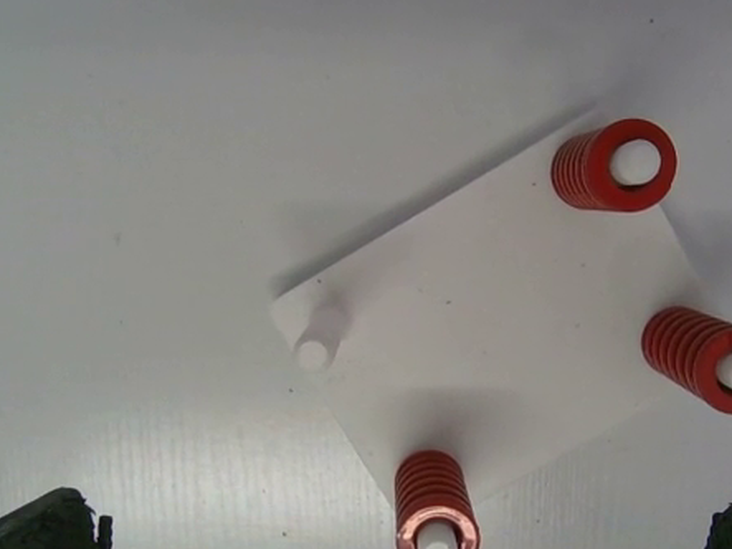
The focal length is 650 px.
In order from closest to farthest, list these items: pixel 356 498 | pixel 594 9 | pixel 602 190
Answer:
pixel 602 190 < pixel 594 9 < pixel 356 498

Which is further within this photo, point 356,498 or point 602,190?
point 356,498

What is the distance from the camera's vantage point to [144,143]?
27.4 cm

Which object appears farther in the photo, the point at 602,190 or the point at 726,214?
the point at 726,214

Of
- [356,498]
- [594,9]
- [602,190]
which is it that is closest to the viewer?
[602,190]

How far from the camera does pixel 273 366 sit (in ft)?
0.919

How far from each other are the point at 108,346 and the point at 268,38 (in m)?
0.146

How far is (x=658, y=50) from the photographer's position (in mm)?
263

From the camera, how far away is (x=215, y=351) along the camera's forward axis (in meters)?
0.281

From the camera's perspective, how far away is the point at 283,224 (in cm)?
27.4

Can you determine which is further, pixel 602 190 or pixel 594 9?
pixel 594 9

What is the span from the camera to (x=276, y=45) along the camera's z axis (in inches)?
10.56

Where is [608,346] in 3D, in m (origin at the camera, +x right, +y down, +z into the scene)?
(0.103, 0.031, 0.268)

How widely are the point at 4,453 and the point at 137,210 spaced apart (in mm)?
125

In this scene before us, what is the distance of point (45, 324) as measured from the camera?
28.2 centimetres

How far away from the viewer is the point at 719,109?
264 mm

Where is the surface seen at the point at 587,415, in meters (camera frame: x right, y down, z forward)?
(0.096, 0.061, 0.272)

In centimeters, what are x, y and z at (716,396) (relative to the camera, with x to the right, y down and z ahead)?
(12.1, 4.2, 21.5)

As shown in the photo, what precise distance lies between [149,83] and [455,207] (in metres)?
0.135

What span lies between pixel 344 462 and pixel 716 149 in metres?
0.208

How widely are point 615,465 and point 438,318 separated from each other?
10.6cm

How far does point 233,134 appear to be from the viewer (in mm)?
272

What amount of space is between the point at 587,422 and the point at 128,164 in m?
0.223
